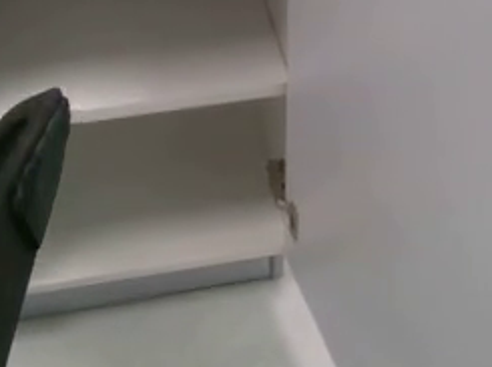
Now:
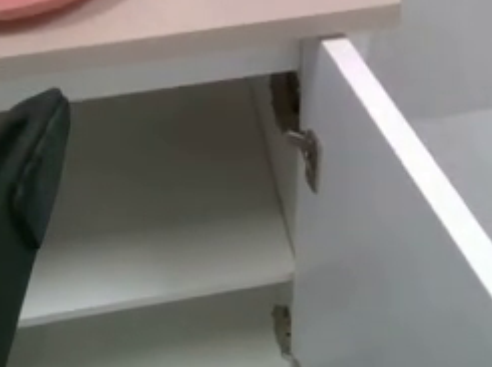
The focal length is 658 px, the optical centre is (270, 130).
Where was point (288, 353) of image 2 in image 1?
[282, 200]
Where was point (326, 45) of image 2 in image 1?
out of view
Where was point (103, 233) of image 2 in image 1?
[94, 53]
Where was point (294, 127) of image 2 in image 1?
out of view
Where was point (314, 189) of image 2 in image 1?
out of view
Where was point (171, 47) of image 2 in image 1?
out of view
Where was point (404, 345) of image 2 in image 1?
out of view
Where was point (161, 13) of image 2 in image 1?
out of view
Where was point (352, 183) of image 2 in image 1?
out of view
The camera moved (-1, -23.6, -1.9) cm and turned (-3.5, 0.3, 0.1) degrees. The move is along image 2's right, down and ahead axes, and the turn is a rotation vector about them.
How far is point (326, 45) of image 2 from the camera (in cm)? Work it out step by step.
Same point in image 1: out of view, so can't triangulate
Estimated depth ≈ 40.1 cm
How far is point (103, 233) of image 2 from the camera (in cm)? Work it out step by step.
Same point in image 1: (94, 53)
Lens distortion: small
Without the rotation = (94, 53) rotated by (3.5, -0.3, -0.1) degrees = (89, 12)
Disparity in y = 12 - 233 = -221 px
Pixels from centre = 12 - 130 = -118 px
Depth = (focal length * move down - pixels from centre * move ahead) / disparity = (658 * (-23.6) - (-118) * (-1.9)) / (-221) = (-15528.8 - 224.2) / (-221) = -15753 / (-221) = 71.3 cm
